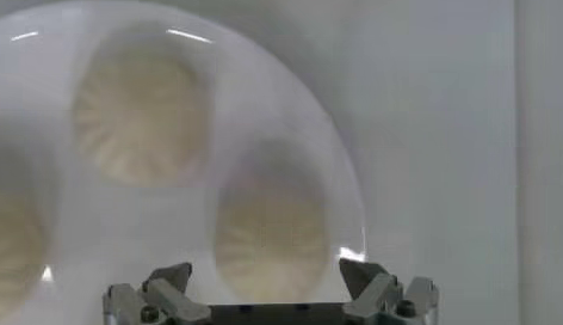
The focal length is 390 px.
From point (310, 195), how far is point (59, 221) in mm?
171

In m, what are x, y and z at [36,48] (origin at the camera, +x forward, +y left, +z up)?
(0.226, 0.145, 0.067)

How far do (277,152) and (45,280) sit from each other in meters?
0.174

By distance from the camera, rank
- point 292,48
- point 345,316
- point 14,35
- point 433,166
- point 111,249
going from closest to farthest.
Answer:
point 345,316 → point 14,35 → point 111,249 → point 292,48 → point 433,166

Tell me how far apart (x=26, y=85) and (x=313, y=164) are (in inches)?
7.52

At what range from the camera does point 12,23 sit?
217 mm

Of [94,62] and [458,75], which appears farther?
[458,75]

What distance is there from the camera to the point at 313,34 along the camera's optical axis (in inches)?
12.14

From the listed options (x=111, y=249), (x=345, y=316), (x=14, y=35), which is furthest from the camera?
(x=111, y=249)

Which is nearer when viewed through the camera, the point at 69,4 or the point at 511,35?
the point at 69,4

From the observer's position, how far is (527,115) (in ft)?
1.177

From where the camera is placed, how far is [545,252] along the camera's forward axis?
342mm

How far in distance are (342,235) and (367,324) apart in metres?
0.139

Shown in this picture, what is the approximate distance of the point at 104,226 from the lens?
0.818 ft

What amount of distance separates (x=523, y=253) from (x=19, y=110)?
1.359ft

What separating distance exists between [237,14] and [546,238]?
0.313 metres

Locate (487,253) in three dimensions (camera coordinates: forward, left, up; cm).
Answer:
(35.2, -18.1, -8.1)

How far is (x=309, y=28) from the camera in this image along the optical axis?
308 millimetres

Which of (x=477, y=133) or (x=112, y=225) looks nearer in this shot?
(x=112, y=225)

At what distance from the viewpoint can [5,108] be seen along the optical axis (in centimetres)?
22.6

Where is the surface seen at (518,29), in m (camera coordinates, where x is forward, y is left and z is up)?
(0.366, -0.209, 0.117)

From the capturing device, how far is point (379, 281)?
0.605 feet

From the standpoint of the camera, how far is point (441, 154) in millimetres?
340
